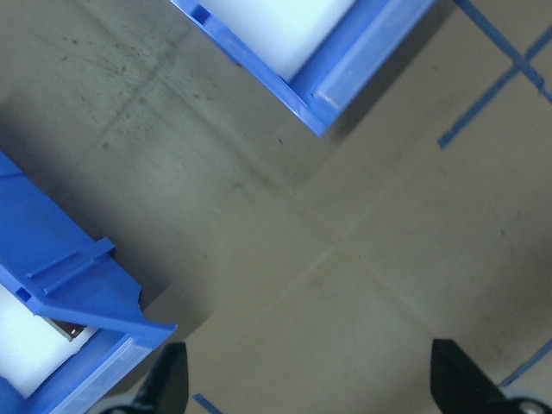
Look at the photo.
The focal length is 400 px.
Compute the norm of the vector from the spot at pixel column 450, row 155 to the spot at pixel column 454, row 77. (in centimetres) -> Going straight from the spot at pixel column 450, row 155 to the spot at pixel column 454, row 77 covers 7.4 cm.
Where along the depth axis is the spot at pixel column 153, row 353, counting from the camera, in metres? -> Relative to the camera, the spot at pixel column 153, row 353 sits at a depth of 0.441 m.
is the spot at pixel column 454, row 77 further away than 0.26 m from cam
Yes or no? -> yes
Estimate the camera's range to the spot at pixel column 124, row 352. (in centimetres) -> The spot at pixel column 124, row 352 sits 36.9 cm from the camera.
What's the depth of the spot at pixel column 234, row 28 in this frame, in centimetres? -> From the viewpoint of this photo, the spot at pixel column 234, row 28 is 37.1 cm away.
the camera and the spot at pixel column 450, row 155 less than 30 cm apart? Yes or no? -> no
